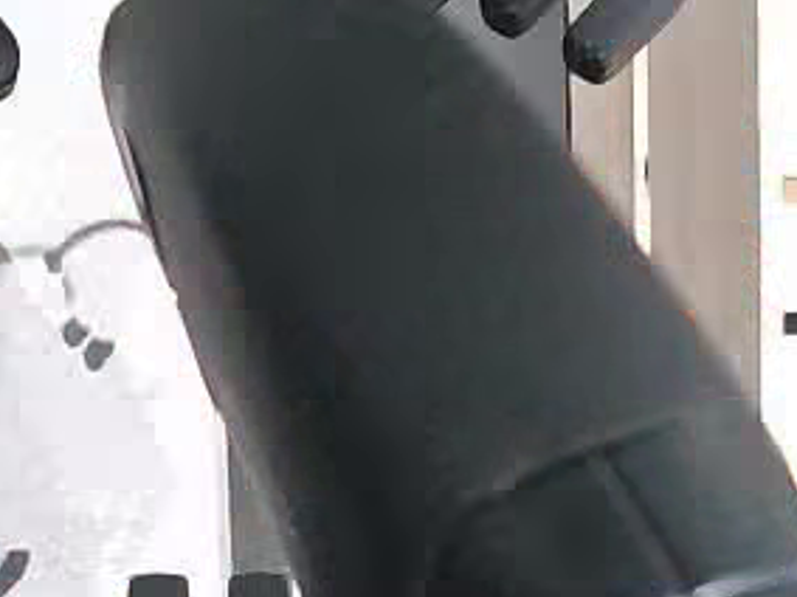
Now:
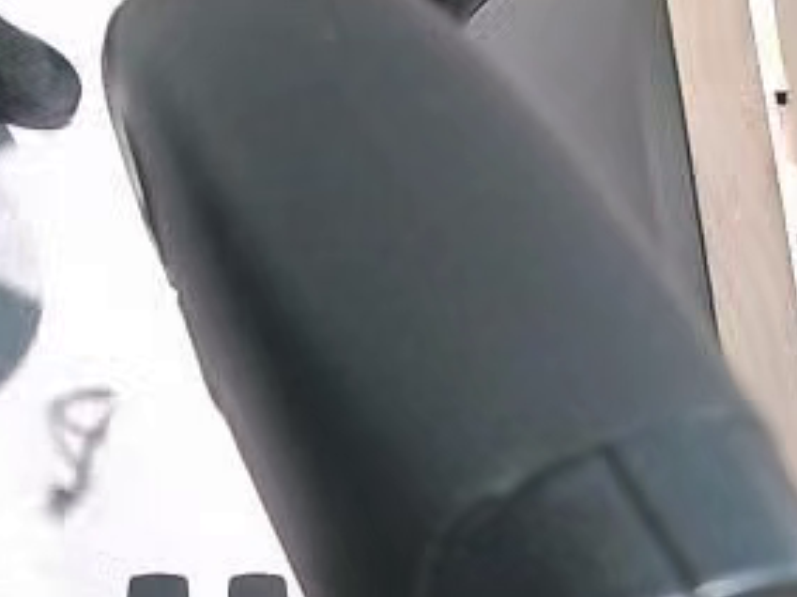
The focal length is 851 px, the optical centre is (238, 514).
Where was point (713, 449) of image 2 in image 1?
on the gripper
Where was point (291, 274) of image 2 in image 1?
on the gripper
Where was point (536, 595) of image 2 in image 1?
on the gripper
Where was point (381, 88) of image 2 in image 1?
moved
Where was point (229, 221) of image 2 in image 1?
on the gripper
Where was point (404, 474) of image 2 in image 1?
on the gripper
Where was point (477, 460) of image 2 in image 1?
on the gripper
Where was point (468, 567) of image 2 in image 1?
on the gripper
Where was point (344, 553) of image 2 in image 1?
on the gripper
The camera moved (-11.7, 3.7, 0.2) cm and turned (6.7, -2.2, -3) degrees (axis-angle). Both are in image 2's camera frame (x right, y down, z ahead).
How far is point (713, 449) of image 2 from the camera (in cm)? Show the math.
Match in image 1: it moves with the camera, so can't triangulate
Depth by eye: about 5.5 cm
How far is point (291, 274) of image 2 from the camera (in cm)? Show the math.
Match in image 1: it moves with the camera, so can't triangulate
Depth by eye: about 6.8 cm
